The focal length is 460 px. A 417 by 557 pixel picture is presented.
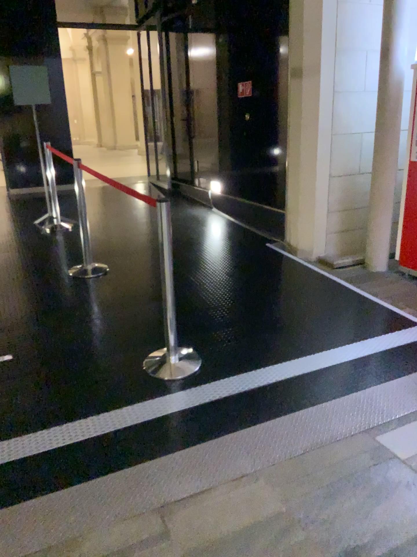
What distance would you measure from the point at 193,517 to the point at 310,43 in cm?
402

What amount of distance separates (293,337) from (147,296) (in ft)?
4.00

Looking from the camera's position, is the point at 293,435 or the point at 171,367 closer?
the point at 293,435

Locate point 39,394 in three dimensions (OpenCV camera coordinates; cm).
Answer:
(-92, 66, 254)

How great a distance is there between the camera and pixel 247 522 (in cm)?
177

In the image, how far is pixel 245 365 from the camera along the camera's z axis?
281cm

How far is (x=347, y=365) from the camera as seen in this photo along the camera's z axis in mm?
2801

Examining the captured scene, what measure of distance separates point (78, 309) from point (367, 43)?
143 inches

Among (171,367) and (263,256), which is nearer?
(171,367)

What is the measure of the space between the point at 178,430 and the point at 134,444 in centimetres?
22

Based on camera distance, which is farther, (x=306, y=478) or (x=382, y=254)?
(x=382, y=254)

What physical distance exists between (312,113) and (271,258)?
4.69 feet

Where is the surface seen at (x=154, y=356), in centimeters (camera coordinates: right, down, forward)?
(-33, 53, 289)

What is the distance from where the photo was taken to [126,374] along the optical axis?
8.93 ft

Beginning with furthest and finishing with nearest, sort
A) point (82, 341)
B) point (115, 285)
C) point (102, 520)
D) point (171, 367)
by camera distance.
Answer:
1. point (115, 285)
2. point (82, 341)
3. point (171, 367)
4. point (102, 520)

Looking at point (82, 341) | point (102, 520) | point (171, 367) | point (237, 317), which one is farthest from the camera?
point (237, 317)

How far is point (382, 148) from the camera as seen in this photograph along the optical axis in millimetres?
4141

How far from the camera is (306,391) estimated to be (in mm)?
2559

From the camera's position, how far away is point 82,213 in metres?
4.07

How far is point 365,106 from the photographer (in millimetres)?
4613

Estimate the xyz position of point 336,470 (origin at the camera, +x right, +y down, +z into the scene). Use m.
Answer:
(0.56, 0.85, 2.01)

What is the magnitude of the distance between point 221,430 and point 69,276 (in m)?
2.25

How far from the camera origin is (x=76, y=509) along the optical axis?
72.0 inches
